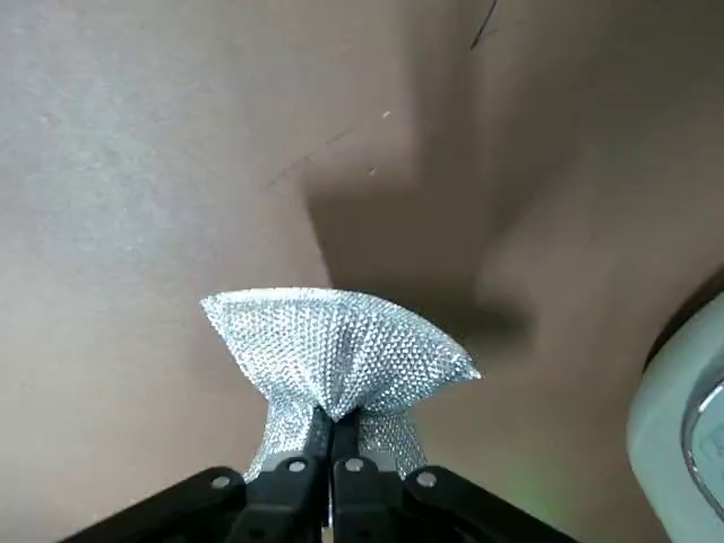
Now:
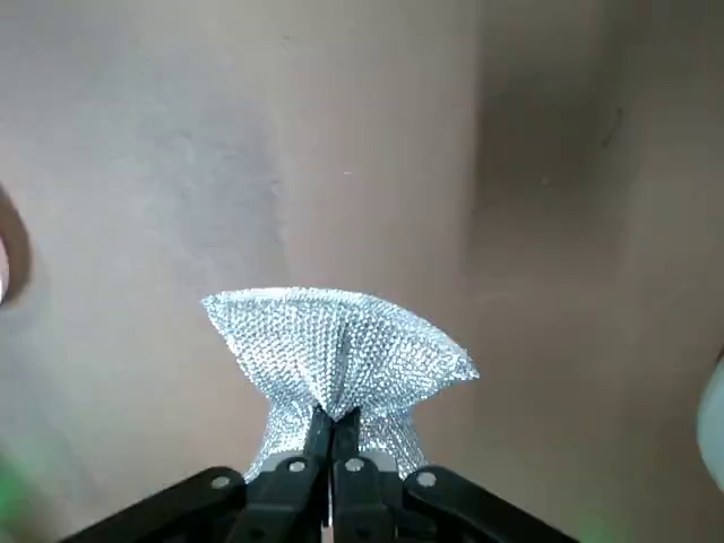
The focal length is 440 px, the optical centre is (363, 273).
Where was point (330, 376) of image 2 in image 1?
moved
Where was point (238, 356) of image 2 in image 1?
moved
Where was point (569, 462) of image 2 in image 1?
[485, 479]
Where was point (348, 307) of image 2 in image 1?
moved
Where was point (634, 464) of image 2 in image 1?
[561, 473]
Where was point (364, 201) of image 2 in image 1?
[102, 170]
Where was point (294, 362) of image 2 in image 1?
moved
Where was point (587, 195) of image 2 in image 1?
[469, 138]
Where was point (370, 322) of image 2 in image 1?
moved
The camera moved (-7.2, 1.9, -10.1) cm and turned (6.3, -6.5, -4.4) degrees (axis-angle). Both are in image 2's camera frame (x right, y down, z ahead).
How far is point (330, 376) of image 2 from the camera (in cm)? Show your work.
In image 1: it moved, so can't triangulate
Estimated depth ≈ 14.4 cm
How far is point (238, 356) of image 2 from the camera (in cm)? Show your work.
In image 1: it moved, so can't triangulate
Estimated depth ≈ 15.2 cm
